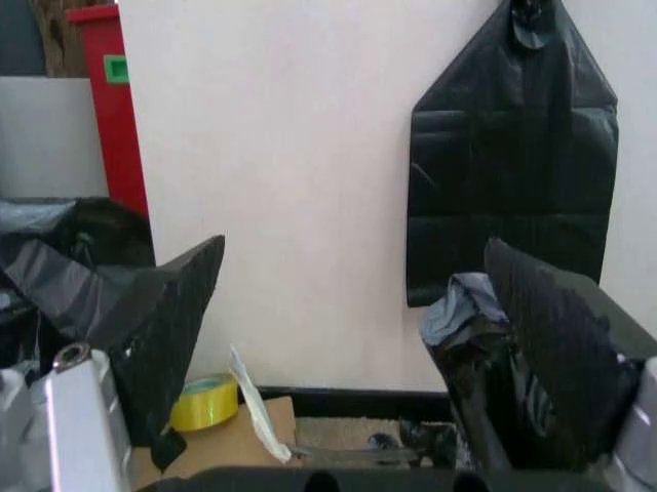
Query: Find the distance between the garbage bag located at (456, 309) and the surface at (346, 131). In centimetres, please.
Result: 26.2 centimeters
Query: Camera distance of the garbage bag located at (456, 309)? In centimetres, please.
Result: 40.6 centimeters
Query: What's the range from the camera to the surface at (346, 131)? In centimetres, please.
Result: 52.7 centimeters
